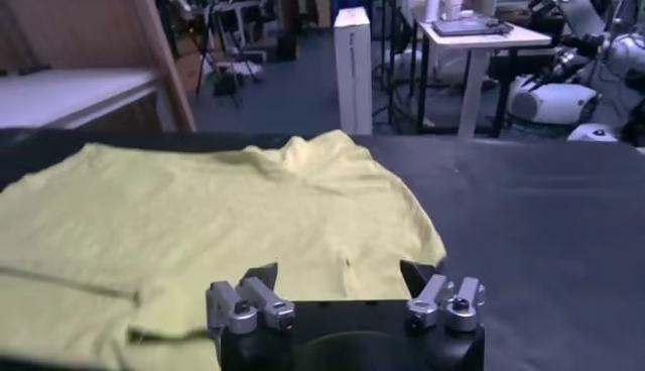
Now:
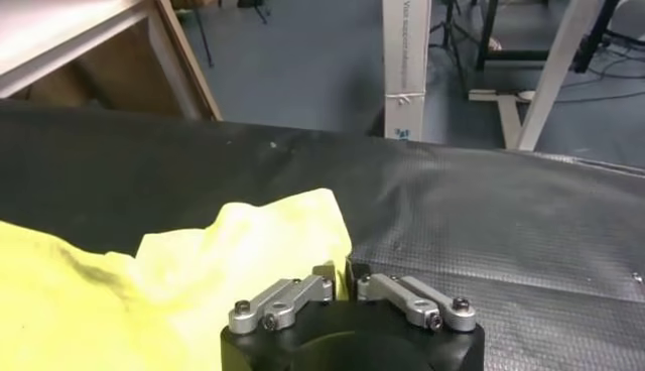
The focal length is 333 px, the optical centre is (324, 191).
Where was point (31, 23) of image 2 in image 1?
[71, 91]
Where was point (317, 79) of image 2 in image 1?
hidden
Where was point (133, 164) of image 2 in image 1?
[189, 151]
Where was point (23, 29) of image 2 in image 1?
[66, 94]
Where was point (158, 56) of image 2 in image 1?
[161, 120]
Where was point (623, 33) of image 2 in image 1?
[520, 116]
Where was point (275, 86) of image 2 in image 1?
hidden
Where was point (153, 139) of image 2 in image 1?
[199, 140]
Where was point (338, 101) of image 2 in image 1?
hidden
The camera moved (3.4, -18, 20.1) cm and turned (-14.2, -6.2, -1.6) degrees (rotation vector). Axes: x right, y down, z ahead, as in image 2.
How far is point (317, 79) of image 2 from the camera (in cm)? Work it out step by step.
Same point in image 1: hidden, so can't triangulate
Depth by eye ≈ 202.0 cm
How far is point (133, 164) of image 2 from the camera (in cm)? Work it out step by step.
Same point in image 1: (189, 151)
Lens distortion: small
Corrected for the turn = (189, 151) rotated by (14.2, 6.2, 1.6) degrees = (225, 63)
Shift in y = 63 - 164 = -101 px
Pixels from centre = 63 - 191 = -128 px
Depth = (focal length * move down - pixels from centre * move ahead) / shift = (333 * (-18) - (-128) * 20.1) / (-101) = (-5994 - (-2572.8)) / (-101) = -3421.2 / (-101) = 33.9 cm
